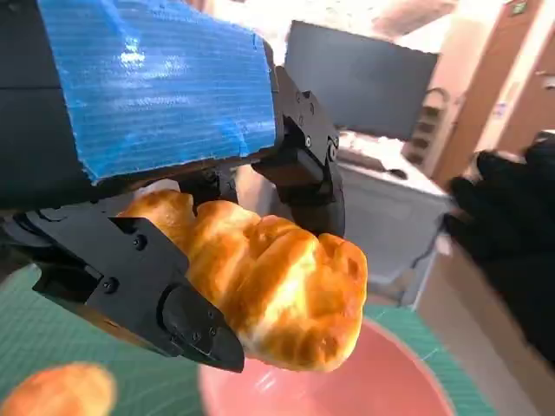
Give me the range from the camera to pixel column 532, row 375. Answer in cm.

170.4 centimetres from the camera.

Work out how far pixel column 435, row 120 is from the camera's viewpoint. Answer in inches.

161.1 inches or so.

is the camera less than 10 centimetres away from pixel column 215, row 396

No.

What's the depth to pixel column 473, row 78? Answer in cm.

388.6 centimetres.

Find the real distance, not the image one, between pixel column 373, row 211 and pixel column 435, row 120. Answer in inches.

Around 140.1 inches.

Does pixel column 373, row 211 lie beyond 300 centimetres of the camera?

No.

